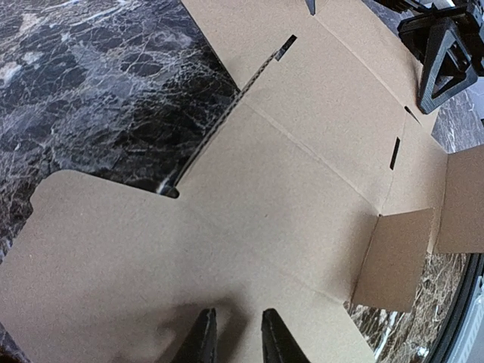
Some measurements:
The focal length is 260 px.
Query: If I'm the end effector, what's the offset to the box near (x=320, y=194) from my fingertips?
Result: right: 0.041 metres; up: 0.029 metres; forward: 0.054 metres
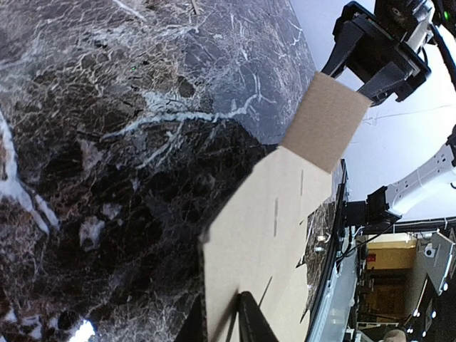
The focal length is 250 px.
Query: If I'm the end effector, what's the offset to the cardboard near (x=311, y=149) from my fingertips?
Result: right: 0.053 metres; up: 0.040 metres; forward: 0.078 metres
